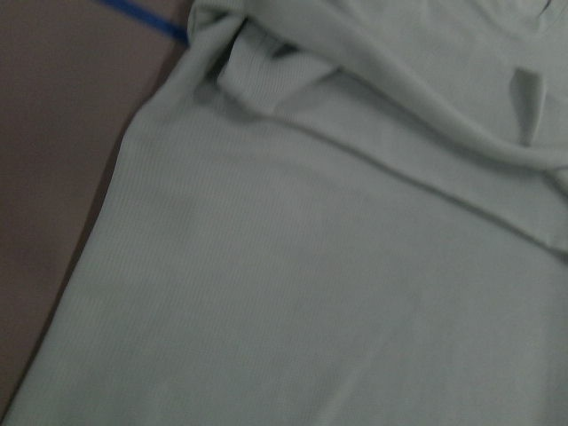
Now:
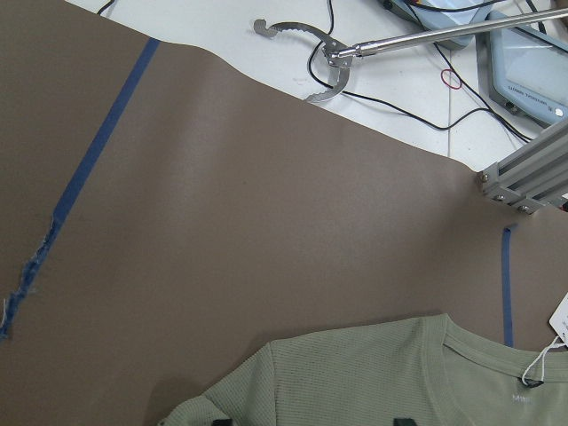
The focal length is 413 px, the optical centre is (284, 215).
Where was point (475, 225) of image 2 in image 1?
out of view
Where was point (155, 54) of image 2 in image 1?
out of view
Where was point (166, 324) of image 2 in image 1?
out of view
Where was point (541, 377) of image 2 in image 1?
out of view
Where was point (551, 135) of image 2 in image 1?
out of view
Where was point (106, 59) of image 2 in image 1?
out of view
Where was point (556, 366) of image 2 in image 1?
out of view
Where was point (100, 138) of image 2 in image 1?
out of view
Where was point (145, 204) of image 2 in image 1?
out of view
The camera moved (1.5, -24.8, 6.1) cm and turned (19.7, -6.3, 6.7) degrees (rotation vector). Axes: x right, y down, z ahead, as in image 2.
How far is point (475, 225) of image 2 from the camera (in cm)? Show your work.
Same point in image 1: out of view, so can't triangulate
Depth ≈ 42.6 cm
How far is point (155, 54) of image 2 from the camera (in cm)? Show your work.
Same point in image 1: out of view, so can't triangulate
Depth ≈ 38.1 cm
